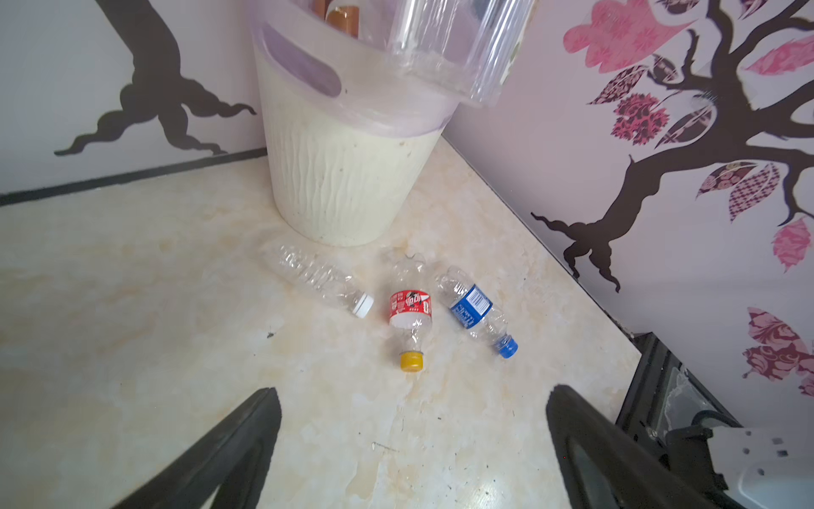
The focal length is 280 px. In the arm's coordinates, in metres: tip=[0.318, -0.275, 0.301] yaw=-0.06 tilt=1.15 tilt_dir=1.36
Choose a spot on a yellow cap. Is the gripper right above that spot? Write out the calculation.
Yellow cap: at (411, 357)
Where the gripper would land: (323, 458)
Gap right in the picture ≈ 0.089 m
Gap up in the picture ≈ 0.099 m
Picture right, in the arm's axes = (cos(yaw), sin(yaw)) = (cos(-0.06), sin(-0.06)) = (0.998, -0.060)
Picture up, in the arm's axes = (-sin(yaw), cos(yaw)) = (0.060, 0.998)
Move = gap right × picture right + gap up × picture up = 0.089 × (0.998, -0.060) + 0.099 × (0.060, 0.998) = (0.095, 0.093) m
Target = tip + move = (0.318, -0.275) + (0.095, 0.093) = (0.413, -0.182) m
Distance to move = √(0.095² + 0.093²) = 0.133 m
Lined up (within 0.02 m)? 0.133 ≥ 0.02, so no
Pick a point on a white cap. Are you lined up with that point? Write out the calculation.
White cap: at (366, 303)
Where the gripper would land: (323, 458)
Gap right in the picture ≈ 0.026 m
Gap up in the picture ≈ 0.167 m
Picture right, in the arm's axes = (cos(yaw), sin(yaw)) = (cos(-0.06), sin(-0.06)) = (0.998, -0.060)
Picture up, in the arm's axes = (-sin(yaw), cos(yaw)) = (0.060, 0.998)
Move = gap right × picture right + gap up × picture up = 0.026 × (0.998, -0.060) + 0.167 × (0.060, 0.998) = (0.036, 0.165) m
Target = tip + move = (0.318, -0.275) + (0.036, 0.165) = (0.354, -0.110) m
Distance to move = √(0.036² + 0.165²) = 0.169 m
Lined up (within 0.02 m)? 0.169 ≥ 0.02, so no
